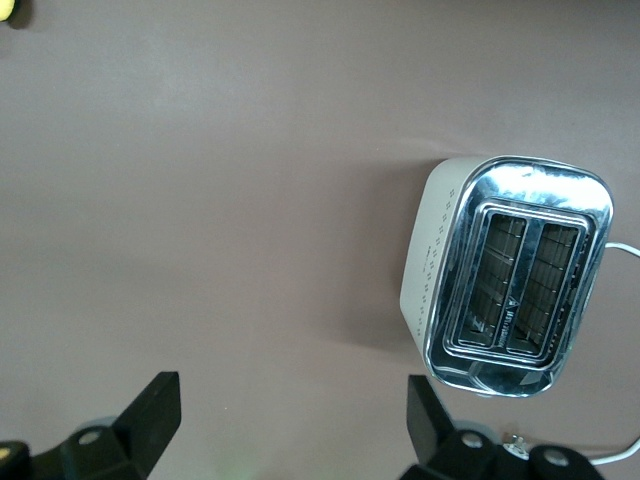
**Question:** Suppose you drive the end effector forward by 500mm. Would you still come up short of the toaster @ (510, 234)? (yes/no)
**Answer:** No

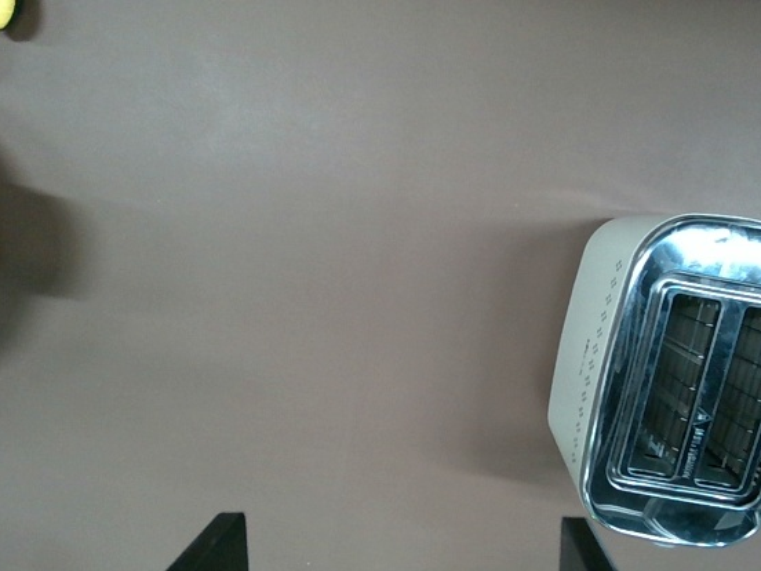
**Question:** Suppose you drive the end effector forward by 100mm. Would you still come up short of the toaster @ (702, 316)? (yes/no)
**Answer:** Yes

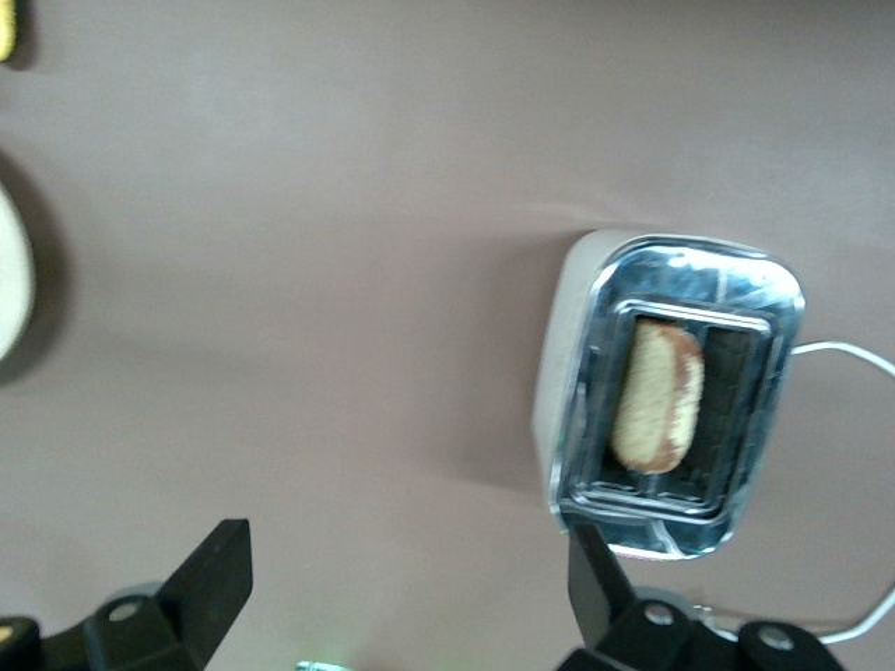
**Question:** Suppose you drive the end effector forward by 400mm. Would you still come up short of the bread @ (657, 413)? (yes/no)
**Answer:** No

